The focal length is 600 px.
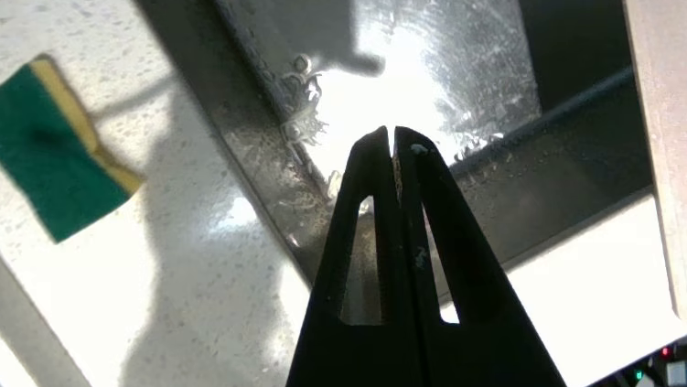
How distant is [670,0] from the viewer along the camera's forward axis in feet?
1.151

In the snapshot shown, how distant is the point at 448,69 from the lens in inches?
22.37

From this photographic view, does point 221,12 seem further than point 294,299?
Yes

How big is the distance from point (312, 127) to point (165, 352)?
260 millimetres

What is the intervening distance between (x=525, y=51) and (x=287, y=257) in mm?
331

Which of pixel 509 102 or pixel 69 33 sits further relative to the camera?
pixel 509 102

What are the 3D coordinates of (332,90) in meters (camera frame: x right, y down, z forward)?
(-0.012, -0.099, 0.568)

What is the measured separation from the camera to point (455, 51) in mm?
565

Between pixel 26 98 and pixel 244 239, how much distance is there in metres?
0.154

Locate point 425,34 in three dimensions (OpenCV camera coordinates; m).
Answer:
(0.077, -0.152, 0.562)

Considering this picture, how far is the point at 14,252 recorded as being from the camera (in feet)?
1.220

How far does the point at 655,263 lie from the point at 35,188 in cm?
39.2

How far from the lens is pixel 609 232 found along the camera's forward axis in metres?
0.380

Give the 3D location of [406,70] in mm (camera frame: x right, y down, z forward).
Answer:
(59, -118, 568)

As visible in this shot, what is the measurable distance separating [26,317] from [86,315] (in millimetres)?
34

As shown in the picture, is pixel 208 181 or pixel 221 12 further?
pixel 221 12

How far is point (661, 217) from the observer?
1.233 ft

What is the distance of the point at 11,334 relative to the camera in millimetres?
349

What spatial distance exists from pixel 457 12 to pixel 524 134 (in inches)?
5.25

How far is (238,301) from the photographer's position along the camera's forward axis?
0.382m

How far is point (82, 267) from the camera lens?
1.231 feet
